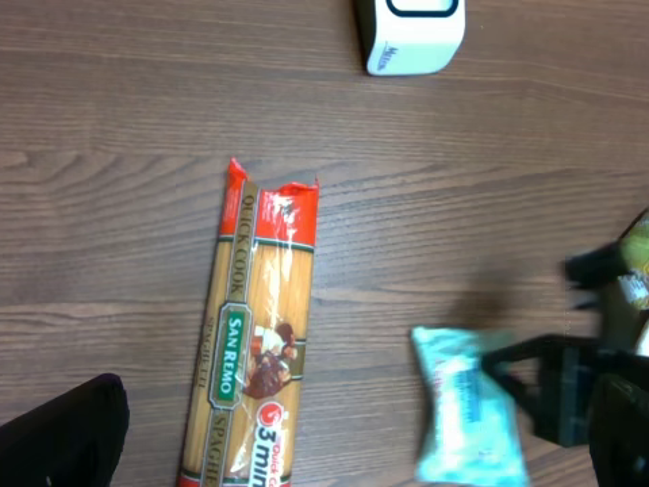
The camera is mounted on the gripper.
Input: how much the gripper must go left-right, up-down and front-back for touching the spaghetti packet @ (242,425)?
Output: 8 centimetres left, 19 centimetres down and 16 centimetres forward to get there.
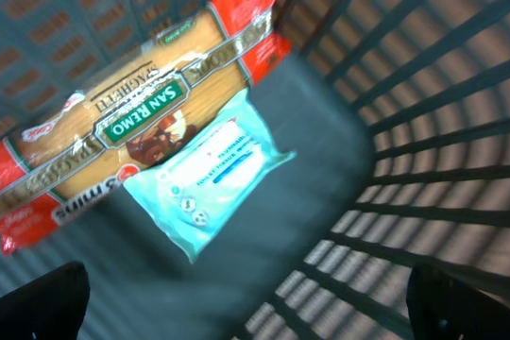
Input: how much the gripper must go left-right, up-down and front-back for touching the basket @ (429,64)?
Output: 13 centimetres right, 5 centimetres up and 15 centimetres forward to get there.
